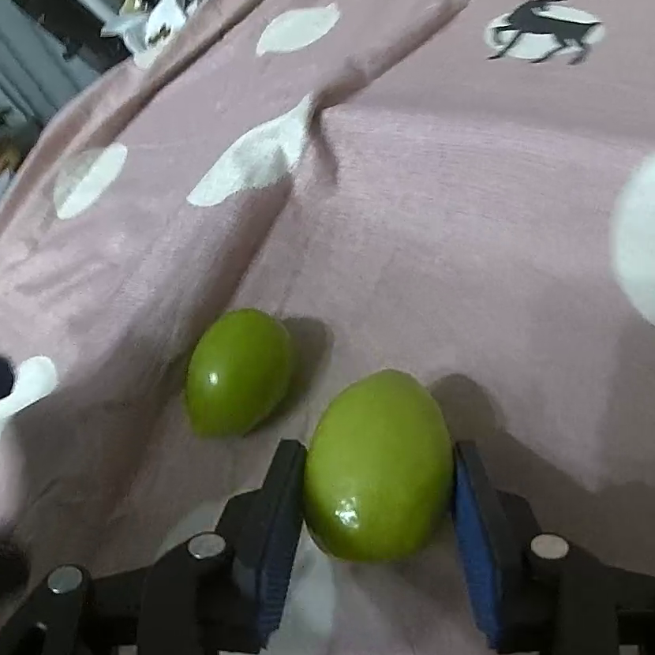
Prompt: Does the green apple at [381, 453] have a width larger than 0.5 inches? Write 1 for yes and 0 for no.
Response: 1

